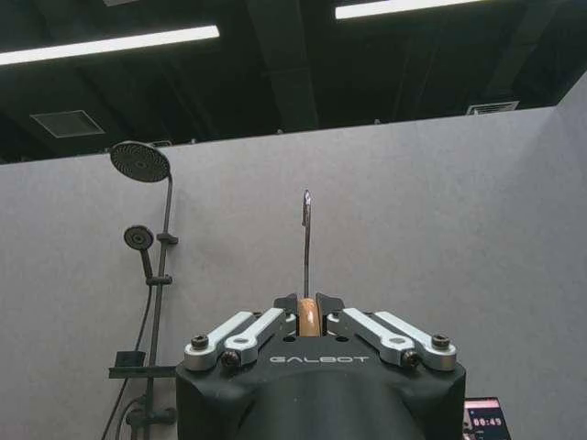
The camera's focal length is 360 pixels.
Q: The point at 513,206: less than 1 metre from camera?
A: No.
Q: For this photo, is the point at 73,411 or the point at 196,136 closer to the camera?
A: The point at 73,411.
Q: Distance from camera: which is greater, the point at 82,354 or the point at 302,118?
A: The point at 302,118.
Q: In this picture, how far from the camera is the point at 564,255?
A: Roughly 1.36 metres.
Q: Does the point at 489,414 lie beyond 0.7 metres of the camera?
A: Yes.
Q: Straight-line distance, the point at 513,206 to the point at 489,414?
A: Roughly 0.82 metres.
